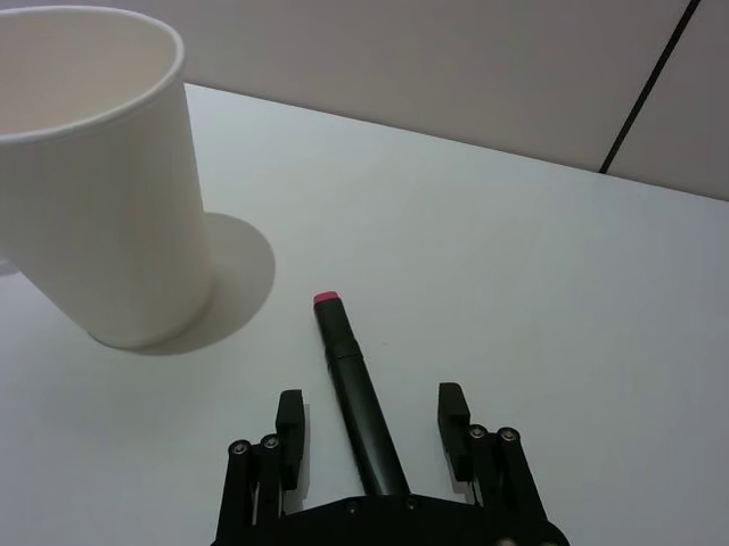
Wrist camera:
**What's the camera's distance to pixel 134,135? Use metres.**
0.126 m.

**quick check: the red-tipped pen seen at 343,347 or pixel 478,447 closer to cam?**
Pixel 478,447.

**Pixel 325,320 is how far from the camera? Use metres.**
0.200 m.

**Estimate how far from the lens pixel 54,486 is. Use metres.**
0.163 m.

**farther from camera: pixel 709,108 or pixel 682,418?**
Pixel 709,108.

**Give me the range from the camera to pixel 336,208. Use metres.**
0.271 m.

